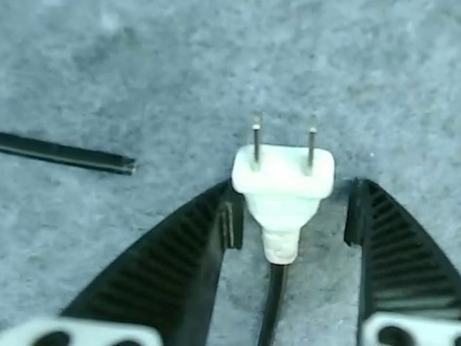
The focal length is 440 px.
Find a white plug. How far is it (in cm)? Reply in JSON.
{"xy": [283, 174], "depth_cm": 10.9}
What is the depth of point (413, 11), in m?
0.09
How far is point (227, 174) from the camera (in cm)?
11.6
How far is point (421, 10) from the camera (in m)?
0.09
